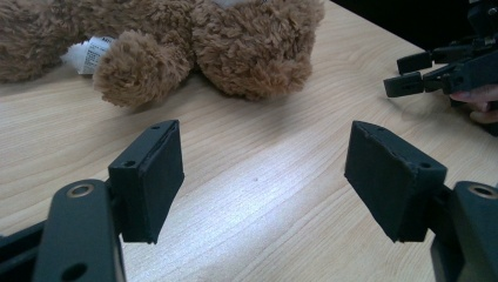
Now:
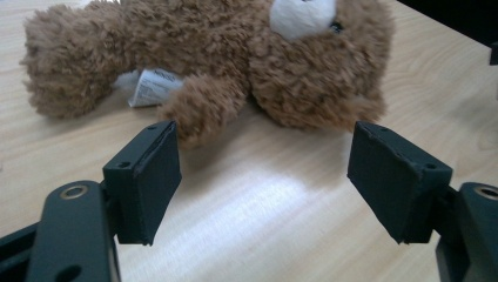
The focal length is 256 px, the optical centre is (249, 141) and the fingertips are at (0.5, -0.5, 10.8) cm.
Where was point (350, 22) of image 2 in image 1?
out of view
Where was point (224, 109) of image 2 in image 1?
[163, 64]
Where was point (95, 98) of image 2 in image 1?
[42, 63]
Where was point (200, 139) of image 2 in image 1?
[139, 87]
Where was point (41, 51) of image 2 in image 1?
out of view
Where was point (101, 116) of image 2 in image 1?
[48, 83]
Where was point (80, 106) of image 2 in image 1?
[24, 69]
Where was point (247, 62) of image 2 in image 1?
[190, 32]
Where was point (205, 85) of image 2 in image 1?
[144, 39]
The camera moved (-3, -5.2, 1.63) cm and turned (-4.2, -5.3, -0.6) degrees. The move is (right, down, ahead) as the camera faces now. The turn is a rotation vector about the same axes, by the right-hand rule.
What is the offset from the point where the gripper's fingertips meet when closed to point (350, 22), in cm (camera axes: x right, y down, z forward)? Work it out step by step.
In image 1: out of view, so can't triangulate
Depth by eye ≈ 18.1 cm
Right of the camera = (x - centre x) × depth / focal length = (350 - 249) × 18.1 / 256 = 7.1 cm
Down from the camera = (y - centre y) × depth / focal length = (22 - 141) × 18.1 / 256 = -8.4 cm
From the fingertips = (right, down, depth) - fingertips = (7.1, -8.4, 18.1) - (0.5, -0.5, 10.8) = (6.6, -7.9, 7.3) cm
Between the fingers? no
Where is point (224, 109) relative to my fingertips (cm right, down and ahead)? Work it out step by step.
In image 1: (163, 64)
Lens distortion: small
Without the rotation = (163, 64) rotated by (4.2, 5.3, 0.6) degrees = (188, 45)
Parallax in y = 45 - 109 = -64 px
Pixels from centre = 45 - 141 = -96 px
Depth = (focal length × move down - pixels from centre × move ahead) / parallax = (256 × (-5.2) - (-96) × 1.63) / (-64) = (-1331.2 - (-156.48)) / (-64) = -1174.72 / (-64) = 18.4 cm
Right of the camera = (x - centre x) × depth / focal length = (224 - 249) × 18.4 / 256 = -1.8 cm
Down from the camera = (y - centre y) × depth / focal length = (109 - 141) × 18.4 / 256 = -2.3 cm
From the fingertips = (right, down, depth) - fingertips = (-1.8, -2.3, 18.4) - (0.5, -0.5, 10.8) = (-2.3, -1.8, 7.6) cm
Between the fingers? no
